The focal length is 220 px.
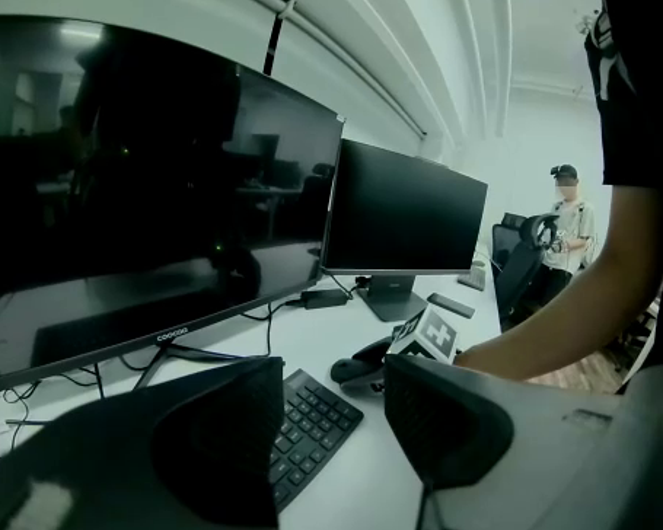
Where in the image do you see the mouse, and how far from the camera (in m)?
(354,372), 0.364 m

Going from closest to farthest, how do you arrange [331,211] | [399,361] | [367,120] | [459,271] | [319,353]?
[399,361] < [319,353] < [331,211] < [459,271] < [367,120]

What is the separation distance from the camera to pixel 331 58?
0.763 meters

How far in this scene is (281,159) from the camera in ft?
1.029

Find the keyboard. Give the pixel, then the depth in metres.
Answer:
(311,425), 0.269 metres

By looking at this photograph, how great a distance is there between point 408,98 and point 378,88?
0.286 m

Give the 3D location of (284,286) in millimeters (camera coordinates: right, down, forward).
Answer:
(-92, 42, 427)

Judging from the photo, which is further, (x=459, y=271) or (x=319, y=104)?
(x=459, y=271)

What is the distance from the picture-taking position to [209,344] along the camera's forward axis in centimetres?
40.4

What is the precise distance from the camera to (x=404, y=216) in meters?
0.554

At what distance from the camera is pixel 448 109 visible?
1539 mm

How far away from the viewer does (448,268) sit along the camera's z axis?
0.676 m

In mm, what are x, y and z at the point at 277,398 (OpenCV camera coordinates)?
(-27, 66, 99)

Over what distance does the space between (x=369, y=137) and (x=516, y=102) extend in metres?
2.416

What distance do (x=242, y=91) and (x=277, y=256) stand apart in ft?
0.862

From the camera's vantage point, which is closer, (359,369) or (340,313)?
(359,369)

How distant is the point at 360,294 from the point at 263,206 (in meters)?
0.477

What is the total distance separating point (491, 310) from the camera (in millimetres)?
711

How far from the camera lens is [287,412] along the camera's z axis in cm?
28.2
